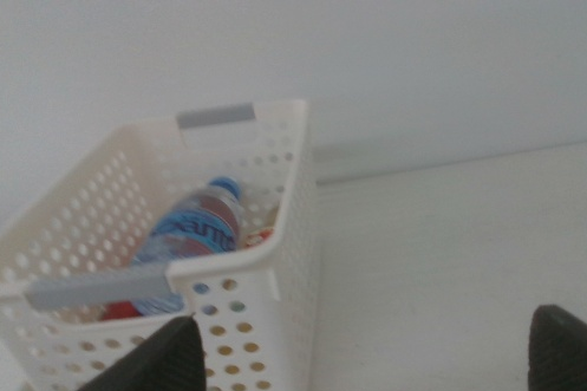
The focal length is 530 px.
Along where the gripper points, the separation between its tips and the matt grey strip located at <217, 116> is 387 mm.
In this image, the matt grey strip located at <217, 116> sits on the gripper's left.
